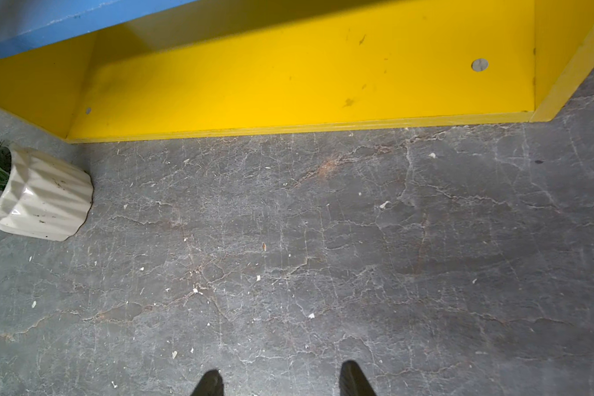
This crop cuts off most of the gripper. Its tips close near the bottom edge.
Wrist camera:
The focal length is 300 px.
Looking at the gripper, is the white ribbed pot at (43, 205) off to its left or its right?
Left
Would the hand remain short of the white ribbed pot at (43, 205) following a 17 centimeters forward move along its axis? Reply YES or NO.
YES
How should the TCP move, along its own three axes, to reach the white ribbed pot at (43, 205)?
24.7 centimeters to the left, then 3.4 centimeters down, then 22.3 centimeters forward
